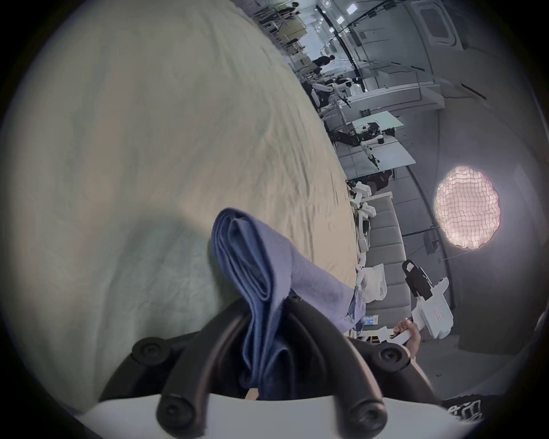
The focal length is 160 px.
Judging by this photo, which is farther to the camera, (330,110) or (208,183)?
(330,110)

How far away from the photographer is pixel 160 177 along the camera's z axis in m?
0.09

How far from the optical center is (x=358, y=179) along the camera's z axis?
9.024 feet

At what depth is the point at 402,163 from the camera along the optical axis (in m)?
2.24

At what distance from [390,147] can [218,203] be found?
388.1 cm

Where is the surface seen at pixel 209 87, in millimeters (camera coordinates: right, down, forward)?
(-78, -157, 139)

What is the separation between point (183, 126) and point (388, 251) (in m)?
1.35

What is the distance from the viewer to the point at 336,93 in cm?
278.0

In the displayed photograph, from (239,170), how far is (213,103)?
88mm

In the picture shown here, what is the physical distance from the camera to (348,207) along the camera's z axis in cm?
88.0

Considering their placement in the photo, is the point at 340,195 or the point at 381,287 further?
the point at 381,287

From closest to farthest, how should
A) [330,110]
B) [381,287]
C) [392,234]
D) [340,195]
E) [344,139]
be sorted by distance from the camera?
[340,195]
[381,287]
[392,234]
[344,139]
[330,110]

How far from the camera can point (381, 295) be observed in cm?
85.0

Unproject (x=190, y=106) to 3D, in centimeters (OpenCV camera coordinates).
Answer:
(-8.1, -11.0, 11.7)

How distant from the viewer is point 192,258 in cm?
10.4

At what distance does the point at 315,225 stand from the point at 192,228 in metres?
0.26

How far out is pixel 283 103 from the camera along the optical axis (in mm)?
346

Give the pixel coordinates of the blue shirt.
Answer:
[255, 267]
